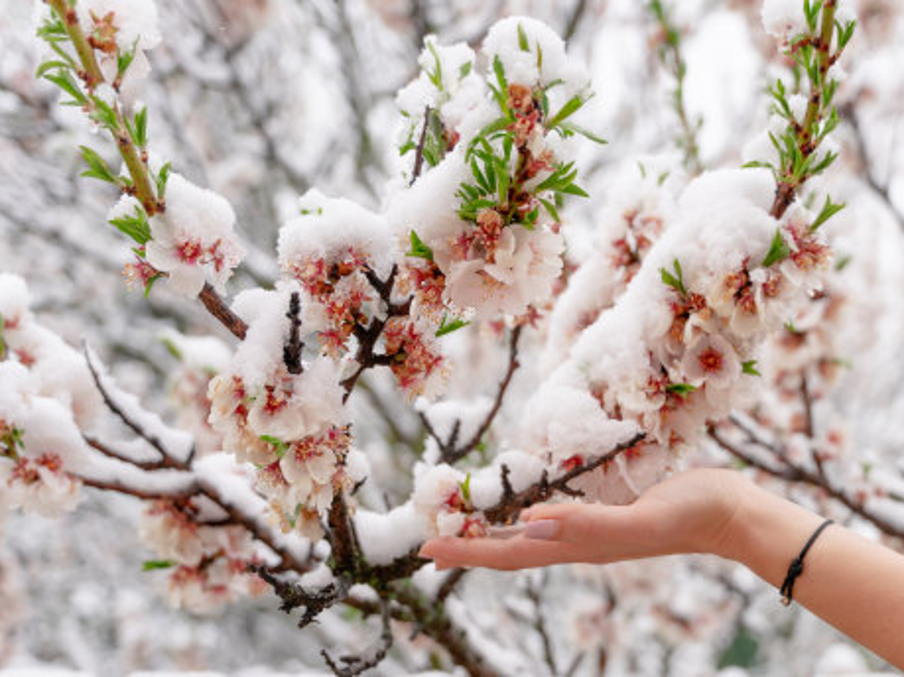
The distance between the lens and the black beaded bracelet at (798, 565) is sixty-five centimetres.
